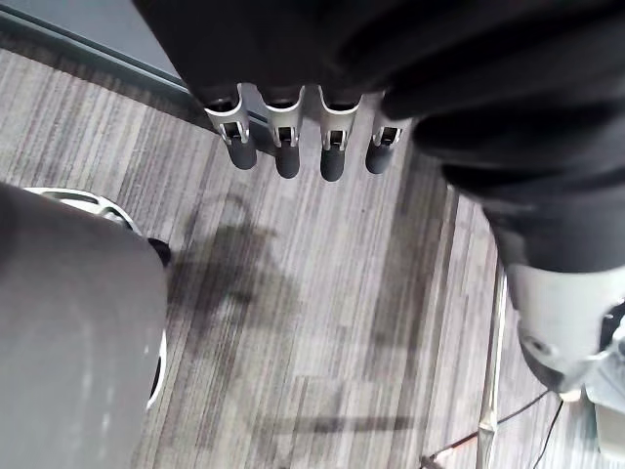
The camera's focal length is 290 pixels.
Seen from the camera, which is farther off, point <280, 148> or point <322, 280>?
point <322, 280>
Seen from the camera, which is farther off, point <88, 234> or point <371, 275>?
point <371, 275>
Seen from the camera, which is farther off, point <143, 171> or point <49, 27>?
point <143, 171>
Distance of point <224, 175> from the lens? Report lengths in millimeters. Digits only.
600
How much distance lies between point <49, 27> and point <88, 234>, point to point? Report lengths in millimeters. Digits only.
449
